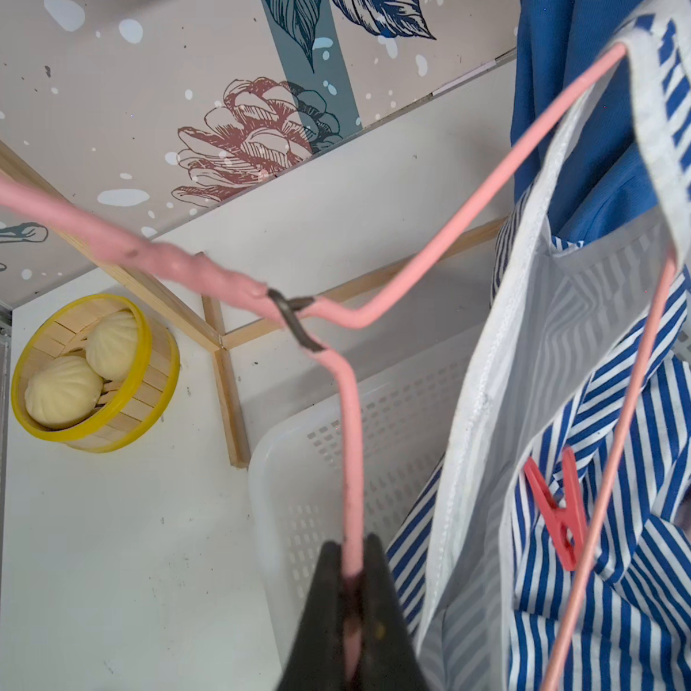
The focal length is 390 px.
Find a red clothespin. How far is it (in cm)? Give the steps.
Position in the image: (564, 519)
Edges: (542, 517), (583, 503)
Apparent size = sqrt((583 - 542)^2 + (517 - 503)^2) = 43 px
Real size: about 2.5 cm
Distance from the camera = focal length * real size / apparent size = 390 * 2.5 / 43 = 22.7 cm
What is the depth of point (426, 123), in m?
0.562
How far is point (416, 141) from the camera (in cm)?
55.1
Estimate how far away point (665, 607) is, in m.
0.226
